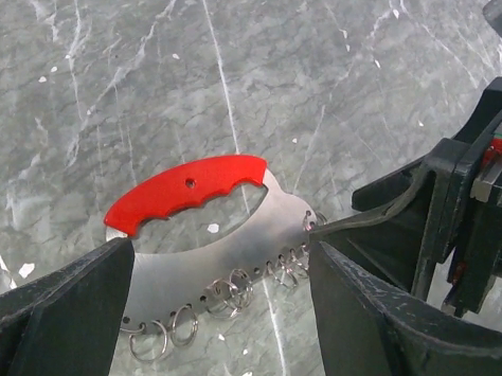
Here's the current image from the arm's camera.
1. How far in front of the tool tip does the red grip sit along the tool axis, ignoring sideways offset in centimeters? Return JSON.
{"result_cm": 9.9}
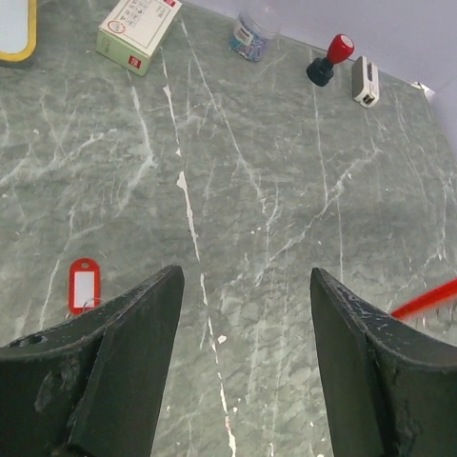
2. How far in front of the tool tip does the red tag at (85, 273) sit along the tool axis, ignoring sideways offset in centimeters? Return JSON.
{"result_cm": 8.2}
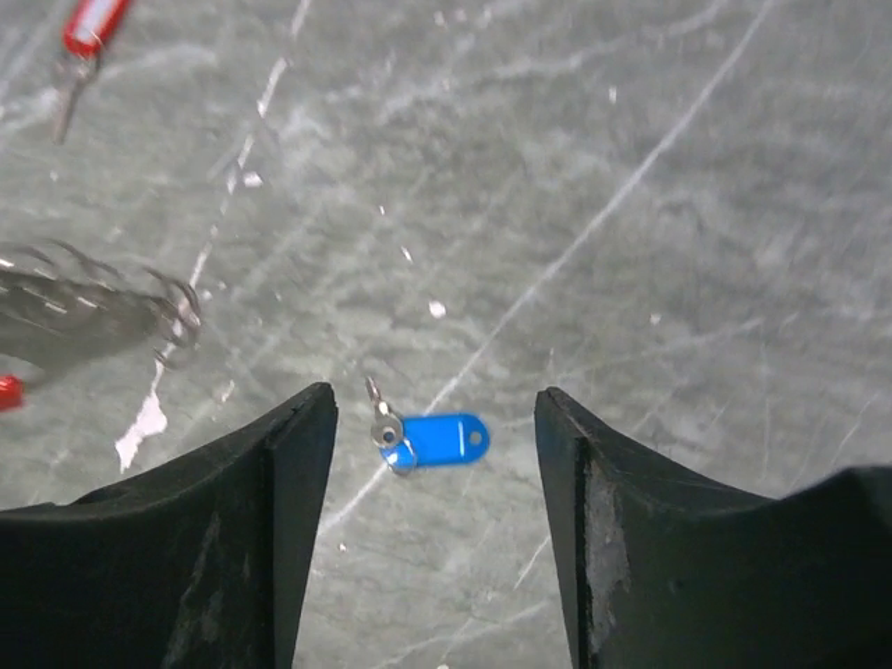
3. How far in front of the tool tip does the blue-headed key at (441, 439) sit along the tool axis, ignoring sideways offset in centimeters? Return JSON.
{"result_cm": 3.5}
